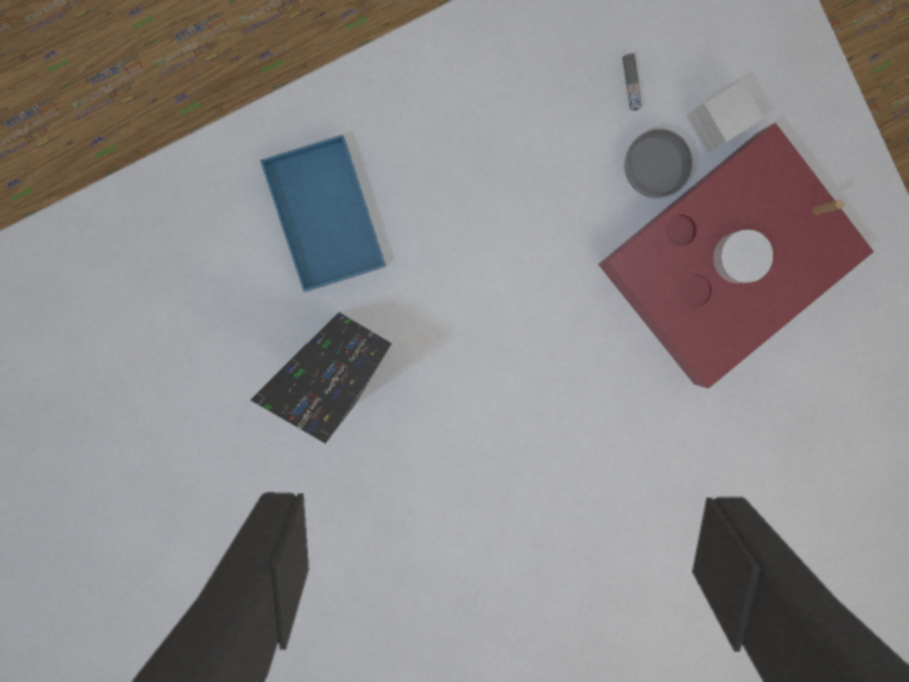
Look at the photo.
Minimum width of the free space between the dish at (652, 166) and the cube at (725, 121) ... 2 cm
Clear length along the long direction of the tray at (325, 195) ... 11 cm
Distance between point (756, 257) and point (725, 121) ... 11 cm
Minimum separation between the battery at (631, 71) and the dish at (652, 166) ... 2 cm
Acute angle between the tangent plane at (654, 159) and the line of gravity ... 90 degrees
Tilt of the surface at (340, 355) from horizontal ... 69 degrees
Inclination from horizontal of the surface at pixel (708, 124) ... 89 degrees
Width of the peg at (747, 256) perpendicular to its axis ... 4 cm
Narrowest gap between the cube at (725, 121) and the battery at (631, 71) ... 4 cm
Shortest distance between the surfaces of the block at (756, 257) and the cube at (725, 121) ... 1 cm
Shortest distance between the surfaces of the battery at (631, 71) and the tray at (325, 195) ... 23 cm
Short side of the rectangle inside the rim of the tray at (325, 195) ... 7 cm
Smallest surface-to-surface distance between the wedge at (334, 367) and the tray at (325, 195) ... 2 cm
